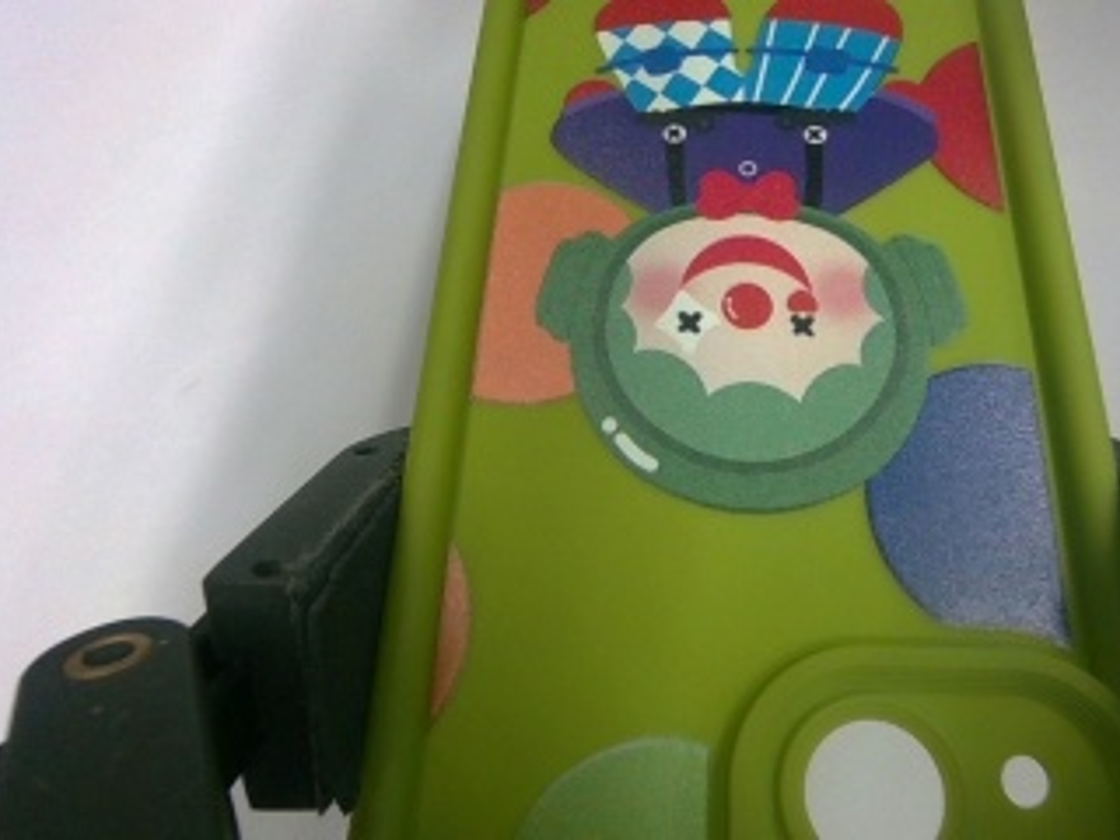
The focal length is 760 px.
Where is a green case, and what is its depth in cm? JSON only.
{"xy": [764, 621], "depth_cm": 7.0}
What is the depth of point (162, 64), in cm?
19.1
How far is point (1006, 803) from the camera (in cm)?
6.5
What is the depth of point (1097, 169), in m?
0.184
